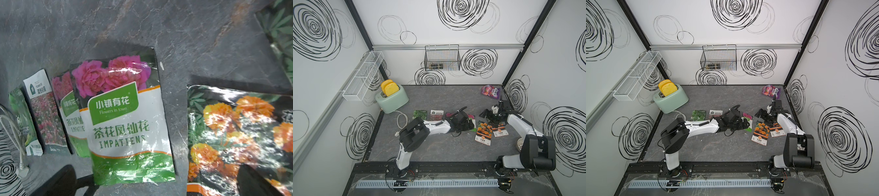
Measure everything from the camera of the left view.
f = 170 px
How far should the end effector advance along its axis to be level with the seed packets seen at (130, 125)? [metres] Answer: 0.083 m
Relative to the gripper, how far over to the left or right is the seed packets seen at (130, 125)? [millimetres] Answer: 32 mm to the left
